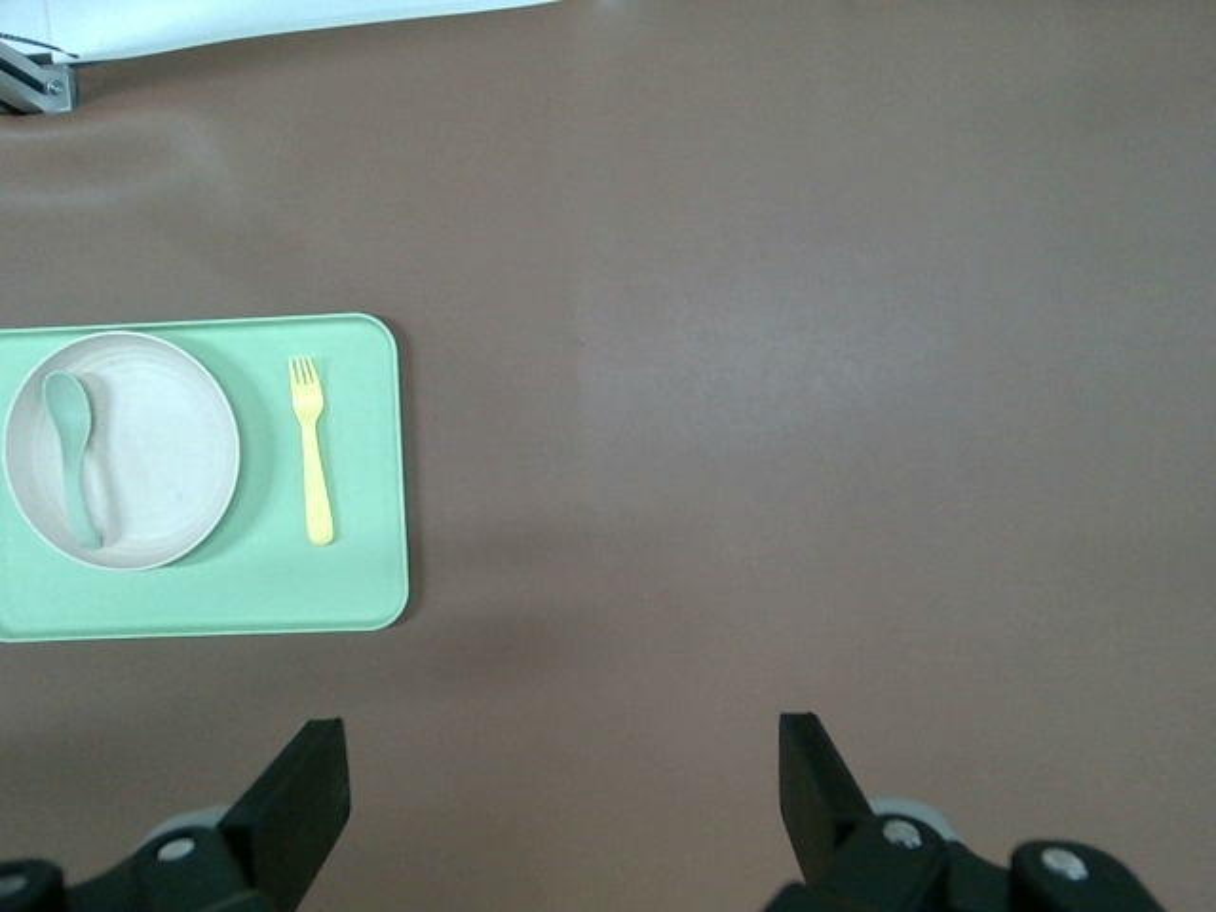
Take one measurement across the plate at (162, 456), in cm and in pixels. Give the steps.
Real span ≈ 20.1 cm
Edges: (121, 331), (121, 569)
Span in pixels = 569 - 331 = 238 px
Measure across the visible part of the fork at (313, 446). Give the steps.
Real span ≈ 15.7 cm
Edges: (303, 358), (324, 543)
Span in pixels = sqrt((324 - 303)^2 + (543 - 358)^2) = 186 px
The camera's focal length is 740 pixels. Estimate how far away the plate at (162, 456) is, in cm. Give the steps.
Distance from the camera = focal length * real span / span in pixels = 740 * 20.1 / 238 = 62.5 cm
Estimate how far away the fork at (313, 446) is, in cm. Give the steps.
Distance from the camera = focal length * real span / span in pixels = 740 * 15.7 / 186 = 62.5 cm
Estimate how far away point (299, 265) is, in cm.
61.5
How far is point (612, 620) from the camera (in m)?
0.617
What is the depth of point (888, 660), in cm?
61.1
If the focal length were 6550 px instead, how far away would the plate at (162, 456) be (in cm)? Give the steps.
Distance from the camera = focal length * real span / span in pixels = 6550 * 20.1 / 238 = 553.2 cm
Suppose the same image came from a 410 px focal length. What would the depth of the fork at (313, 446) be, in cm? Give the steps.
Distance from the camera = focal length * real span / span in pixels = 410 * 15.7 / 186 = 34.6 cm
